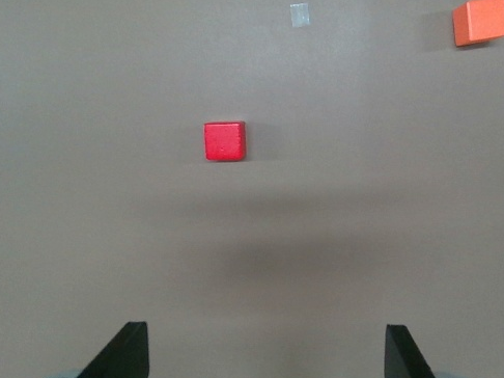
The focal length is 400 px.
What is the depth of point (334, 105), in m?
0.571
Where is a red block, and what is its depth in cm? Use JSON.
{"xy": [224, 135], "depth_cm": 53.6}
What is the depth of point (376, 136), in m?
0.580
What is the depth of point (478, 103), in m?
0.571
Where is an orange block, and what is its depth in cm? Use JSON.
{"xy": [480, 20], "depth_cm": 50.7}
